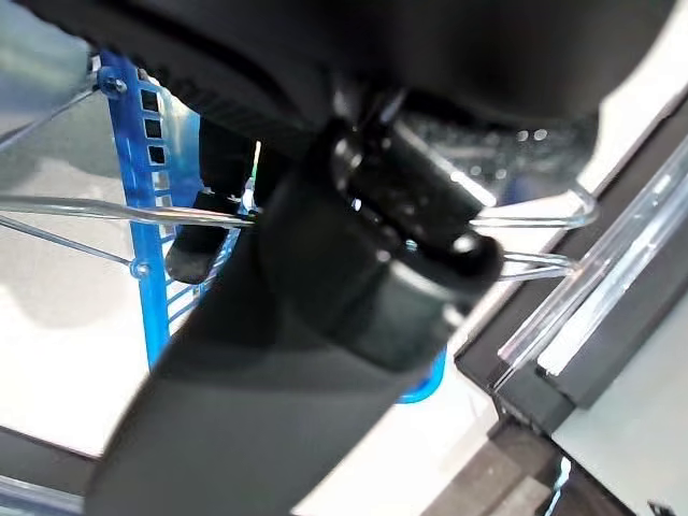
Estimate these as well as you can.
Compute the depth of point [573, 317] in camera coordinates. Tell me briefly. 26.7 inches.
Does point [34, 189] fall at a range of less than 7 inches from the camera? Return a boolean. false
Point [108, 177] is how far from the camera? Tell me briefly. Its depth is about 18.1 inches.
Compute the norm of the vector from point [34, 189] to point [108, 177]. Tell me briefly. They're about 3.7 inches apart.
What is the direct line distance between point [80, 154] and point [573, 317]? Tell me briefly. Approximately 36.3 inches.
